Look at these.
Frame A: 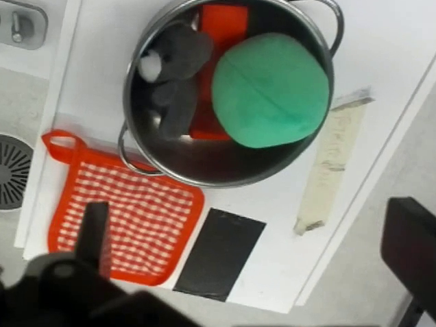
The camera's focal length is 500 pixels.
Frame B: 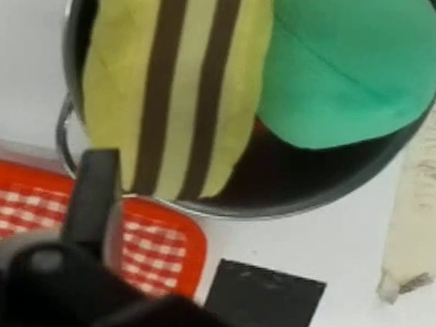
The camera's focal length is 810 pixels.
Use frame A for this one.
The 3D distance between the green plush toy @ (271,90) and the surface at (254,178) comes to 0.067 meters.
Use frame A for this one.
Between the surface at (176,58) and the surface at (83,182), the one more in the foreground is the surface at (176,58).
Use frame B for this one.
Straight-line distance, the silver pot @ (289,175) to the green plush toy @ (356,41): 0.063 meters.
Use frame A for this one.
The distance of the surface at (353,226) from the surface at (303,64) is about 1.267 meters.
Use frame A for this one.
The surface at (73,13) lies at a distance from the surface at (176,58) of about 0.076 meters.
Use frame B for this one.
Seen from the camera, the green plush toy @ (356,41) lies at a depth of 0.230 meters.
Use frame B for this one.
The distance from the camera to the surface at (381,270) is 0.350 meters.
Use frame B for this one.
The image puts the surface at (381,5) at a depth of 0.234 meters.
